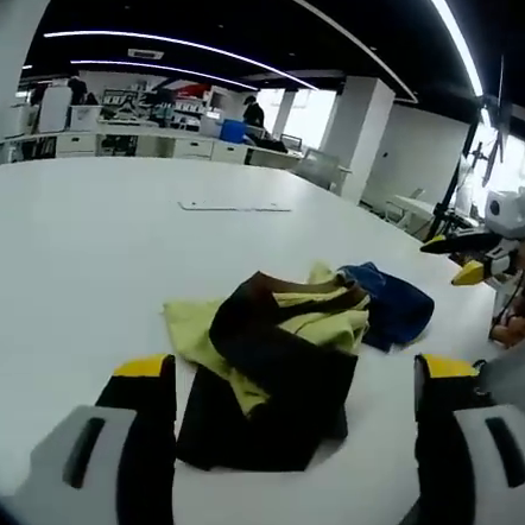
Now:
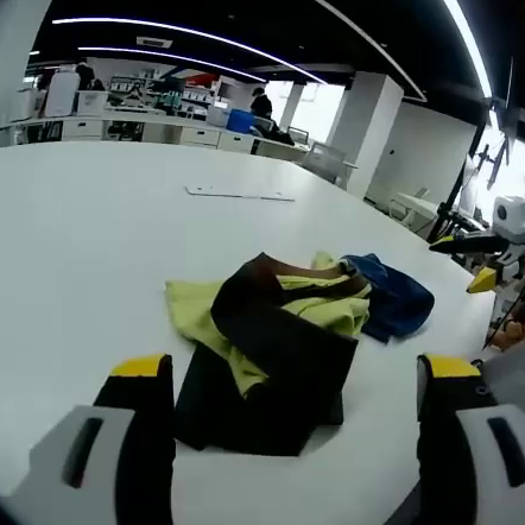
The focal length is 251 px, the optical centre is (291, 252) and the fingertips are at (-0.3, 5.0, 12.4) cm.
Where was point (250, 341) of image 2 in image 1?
[250, 362]
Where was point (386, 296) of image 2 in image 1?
[385, 305]
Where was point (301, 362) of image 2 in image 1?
[302, 381]
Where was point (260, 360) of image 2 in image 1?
[261, 380]
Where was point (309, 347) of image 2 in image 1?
[309, 365]
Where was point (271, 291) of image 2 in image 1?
[268, 312]
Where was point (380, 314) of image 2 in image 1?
[380, 323]
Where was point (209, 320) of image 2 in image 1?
[208, 342]
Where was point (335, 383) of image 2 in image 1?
[337, 398]
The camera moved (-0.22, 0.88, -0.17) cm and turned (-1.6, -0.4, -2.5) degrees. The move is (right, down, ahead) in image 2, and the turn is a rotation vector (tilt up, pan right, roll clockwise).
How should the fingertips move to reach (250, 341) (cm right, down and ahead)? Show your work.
Same point in image 1: (250, 362)
Lens distortion: too large to triangulate
Depth by eye: about 17.7 cm
Right of the camera: about -3.1 cm
Down from the camera: about 6.6 cm
Offset = (right, down, depth) - fingertips = (-3.1, 6.6, 17.7) - (-0.3, 5.0, 12.4) = (-2.8, 1.6, 5.3) cm
Between the fingers? no
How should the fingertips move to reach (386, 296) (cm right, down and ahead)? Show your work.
Same point in image 1: (385, 305)
Lens distortion: small
Without the rotation = (385, 305) rotated by (1.6, 0.4, 2.5) degrees = (384, 302)
Parallax in y = 302 - 296 = 6 px, too small to triangulate
Depth by eye: about 32.6 cm
Right of the camera: about 13.1 cm
Down from the camera: about 6.0 cm
Offset = (right, down, depth) - fingertips = (13.1, 6.0, 32.6) - (-0.3, 5.0, 12.4) = (13.4, 1.0, 20.2) cm
Between the fingers? no
